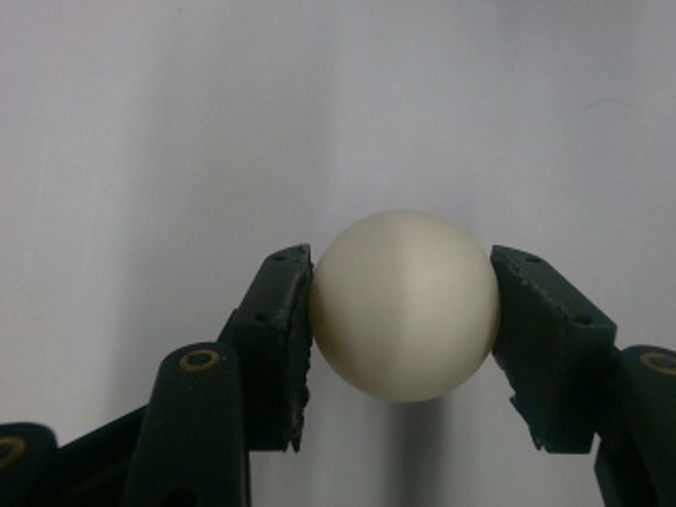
Give me the range from the camera to the white ball.

Somewhere near 7.4 centimeters.

Give me the direct distance from pixel 649,282 to pixel 218,288.

Somewhere around 13.7 centimeters.

Tell me the distance from the camera to pixel 144,400.

Roughly 15.6 centimeters.

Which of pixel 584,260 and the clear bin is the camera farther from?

No clear bin in view, so I can't say.

